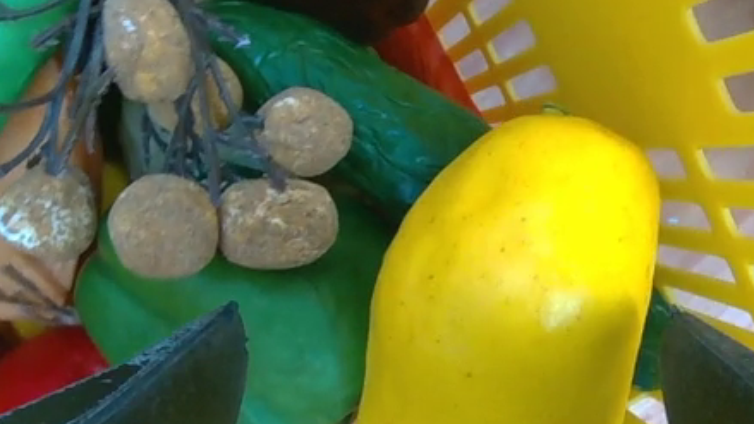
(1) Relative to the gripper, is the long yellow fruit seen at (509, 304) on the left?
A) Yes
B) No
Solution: B) No
